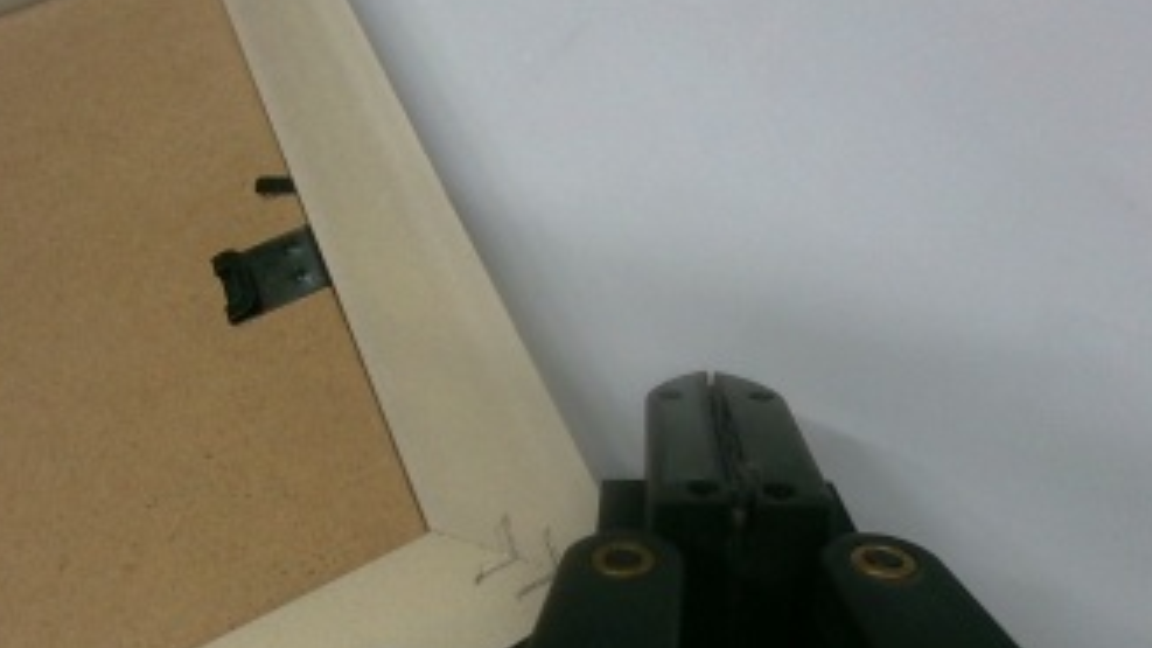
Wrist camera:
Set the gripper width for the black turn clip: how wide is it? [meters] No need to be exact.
0.02 metres
